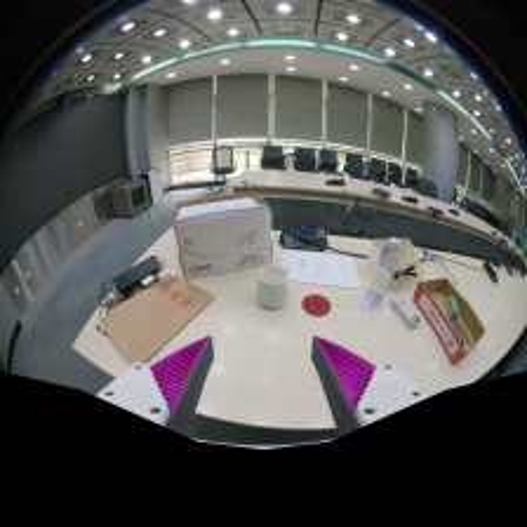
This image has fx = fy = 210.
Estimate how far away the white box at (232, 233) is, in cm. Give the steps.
Physical size ≈ 29.7 cm
Edges: (178, 242), (269, 227)
Size in the image = √((269 − 178)² + (242 − 227)²) = 92 px
Distance from the camera = focal length × physical size ÷ size in the image = 210 × 29.7 ÷ 92 = 67.8 cm
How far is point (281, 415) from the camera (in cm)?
33.5
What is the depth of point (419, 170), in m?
4.57
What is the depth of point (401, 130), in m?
3.97
